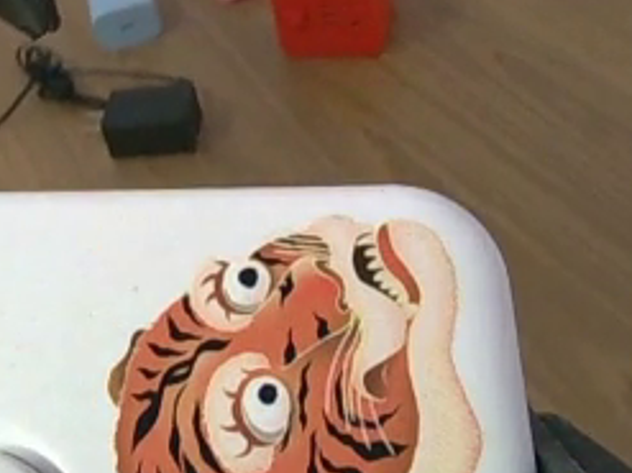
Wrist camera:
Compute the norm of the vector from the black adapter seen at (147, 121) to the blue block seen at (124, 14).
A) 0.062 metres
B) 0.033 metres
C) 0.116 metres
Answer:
C)
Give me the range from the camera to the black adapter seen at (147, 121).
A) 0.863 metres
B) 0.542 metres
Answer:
B)
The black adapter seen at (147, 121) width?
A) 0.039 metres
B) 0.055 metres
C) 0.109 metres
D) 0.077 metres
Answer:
B)
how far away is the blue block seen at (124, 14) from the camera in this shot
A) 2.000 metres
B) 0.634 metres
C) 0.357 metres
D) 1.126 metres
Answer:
B)
